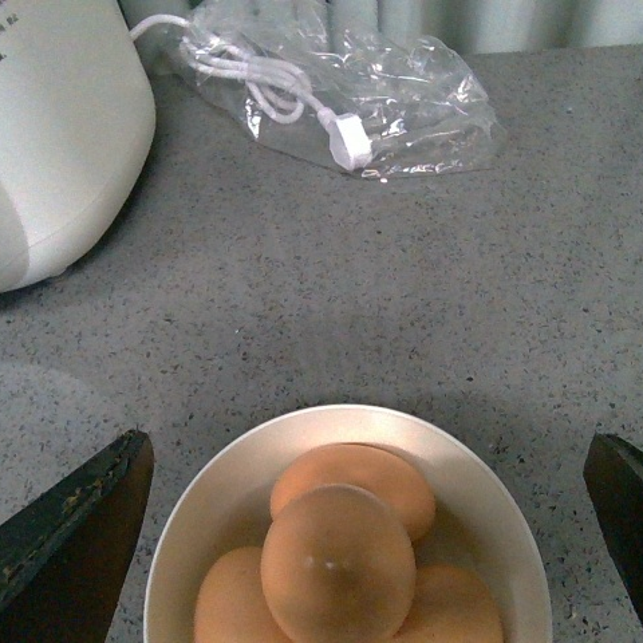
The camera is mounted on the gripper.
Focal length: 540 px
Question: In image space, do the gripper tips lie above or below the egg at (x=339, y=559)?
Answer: above

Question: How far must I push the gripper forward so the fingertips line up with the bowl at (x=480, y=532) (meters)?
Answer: 0.041

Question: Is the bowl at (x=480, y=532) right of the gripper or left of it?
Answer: right

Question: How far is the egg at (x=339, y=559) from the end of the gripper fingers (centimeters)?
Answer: 4.6

